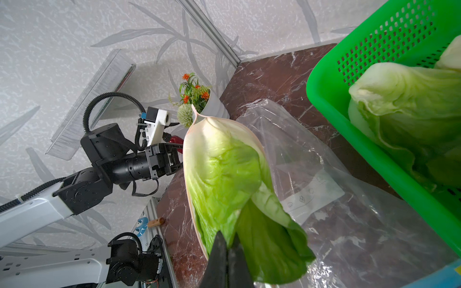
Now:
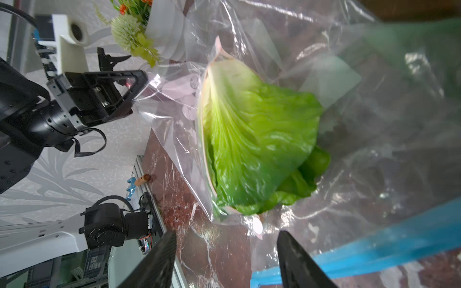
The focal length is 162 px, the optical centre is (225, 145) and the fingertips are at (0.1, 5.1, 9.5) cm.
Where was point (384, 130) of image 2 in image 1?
[353, 226]
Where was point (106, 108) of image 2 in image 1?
[171, 167]
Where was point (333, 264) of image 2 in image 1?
out of view
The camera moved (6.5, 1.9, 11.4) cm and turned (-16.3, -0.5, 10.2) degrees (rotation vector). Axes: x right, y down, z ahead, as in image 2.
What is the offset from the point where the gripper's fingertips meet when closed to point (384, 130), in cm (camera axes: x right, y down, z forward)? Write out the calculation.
Same point in image 1: (353, 226)
Lens distortion: small
Without the rotation = (353, 226) rotated by (16.3, 0.5, -10.2) degrees = (353, 153)
Disparity in x = 353 - 384 = -31 px
Pixels from centre = 353 - 225 = 128 px
Depth = (focal length × move right - pixels from centre × move ahead) / disparity = (162 × 6.5 - 128 × 11.4) / (-31) = (1053 - 1459.2) / (-31) = -406.2 / (-31) = 13.1 cm
Right of the camera ≈ 13.0 cm
Down from the camera ≈ -1.1 cm
From the fingertips = (right, down, depth) - fingertips = (13.0, -1.1, 13.1) - (0.1, 5.1, 9.5) = (12.9, -6.2, 3.6) cm
If I closed now, would that point be between the fingertips? no
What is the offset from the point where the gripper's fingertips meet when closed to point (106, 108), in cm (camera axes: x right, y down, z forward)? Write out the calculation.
Same point in image 1: (171, 167)
Lens distortion: small
Without the rotation = (171, 167) rotated by (16.3, 0.5, -10.2) degrees = (174, 130)
Disparity in x = 174 - 106 = 68 px
Pixels from centre = 174 - 225 = -51 px
Depth = (focal length × move right - pixels from centre × move ahead) / disparity = (162 × 6.5 - (-51) × 11.4) / 68 = (1053 - (-581.4)) / 68 = 1634.4 / 68 = 24.0 cm
Right of the camera ≈ -17.6 cm
Down from the camera ≈ -5.1 cm
From the fingertips = (right, down, depth) - fingertips = (-17.6, -5.1, 24.0) - (0.1, 5.1, 9.5) = (-17.7, -10.2, 14.5) cm
If I closed now, would that point be between the fingertips? no
